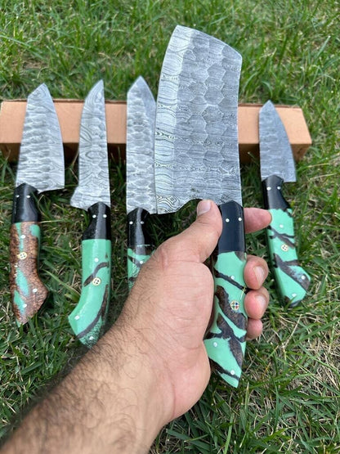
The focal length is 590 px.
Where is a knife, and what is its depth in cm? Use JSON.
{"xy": [206, 171], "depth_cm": 47.0}
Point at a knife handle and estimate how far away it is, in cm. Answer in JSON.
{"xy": [229, 298], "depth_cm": 44.5}
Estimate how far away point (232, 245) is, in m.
0.45
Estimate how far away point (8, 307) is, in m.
0.49
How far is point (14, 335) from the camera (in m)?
0.48
